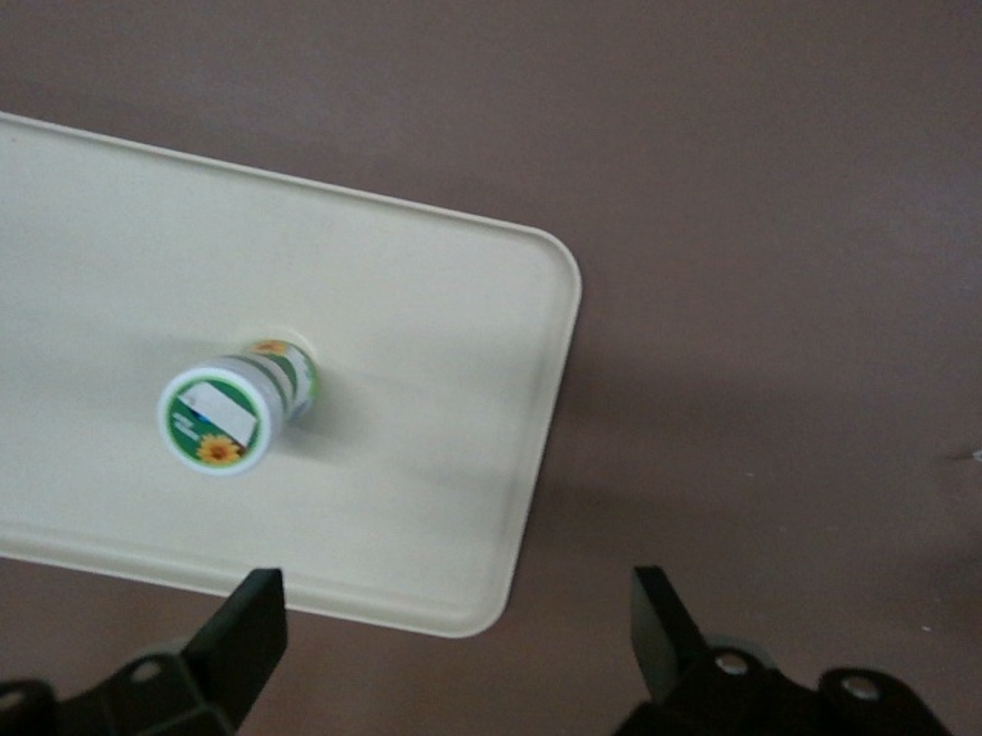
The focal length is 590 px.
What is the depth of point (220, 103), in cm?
32.6
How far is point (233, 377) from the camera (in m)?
0.27
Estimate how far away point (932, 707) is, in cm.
42.2
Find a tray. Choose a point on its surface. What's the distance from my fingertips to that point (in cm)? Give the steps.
Where the fingertips would meet: at (461, 572), depth ≈ 15.5 cm
Tray: at (151, 261), depth ≈ 34.2 cm
Forward = object depth - fingertip depth = 34.2 - 15.5 = 18.7 cm
Right of the fingertips ≈ -19.3 cm
Down from the fingertips ≈ -11.6 cm
Distance = sqrt(forward^2 + right^2 + down^2) = sqrt(18.7^2 + (-19.3)^2 + (-11.6)^2) = 29.3 cm
